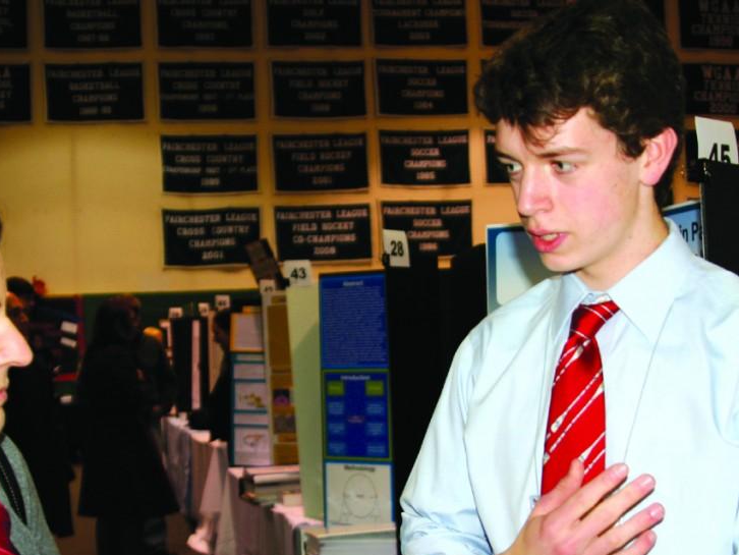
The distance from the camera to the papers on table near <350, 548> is 15.4 ft.
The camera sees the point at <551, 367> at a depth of 9.1 ft.
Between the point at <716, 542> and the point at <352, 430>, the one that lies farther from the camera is the point at <352, 430>.
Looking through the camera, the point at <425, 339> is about 14.2 ft away.
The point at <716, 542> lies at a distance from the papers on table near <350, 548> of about 7.6 ft.
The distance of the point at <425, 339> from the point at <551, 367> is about 5.2 ft.
